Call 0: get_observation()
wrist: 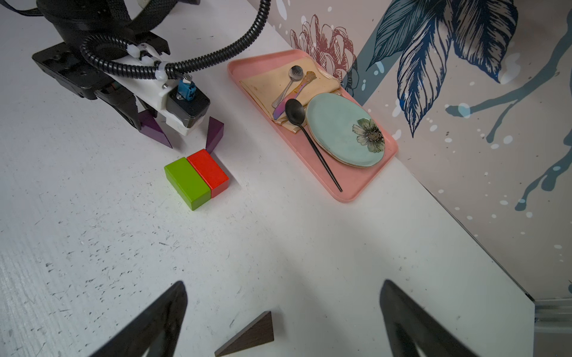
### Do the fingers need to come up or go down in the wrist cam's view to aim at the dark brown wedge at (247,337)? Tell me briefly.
Go down to aim at the dark brown wedge at (247,337).

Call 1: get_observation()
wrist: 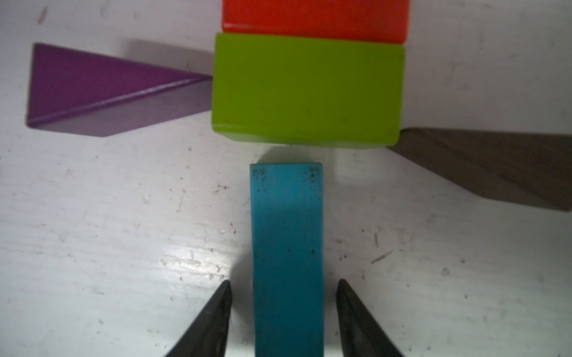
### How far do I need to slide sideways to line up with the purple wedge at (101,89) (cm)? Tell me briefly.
Estimate: 6.0 centimeters left.

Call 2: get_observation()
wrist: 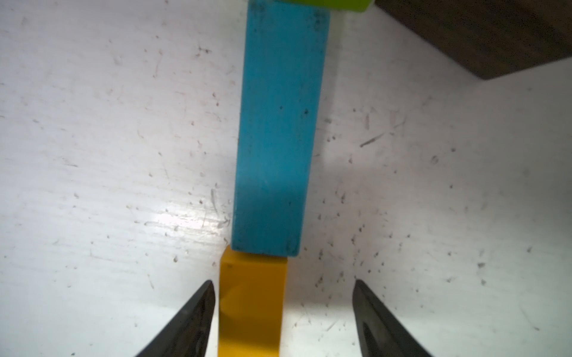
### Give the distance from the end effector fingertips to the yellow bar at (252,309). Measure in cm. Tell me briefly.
Close to 1.7 centimeters.

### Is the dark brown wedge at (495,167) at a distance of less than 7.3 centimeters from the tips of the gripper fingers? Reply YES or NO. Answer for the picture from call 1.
NO

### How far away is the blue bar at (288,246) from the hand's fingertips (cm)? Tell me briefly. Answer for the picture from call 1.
It's 2.8 centimeters.

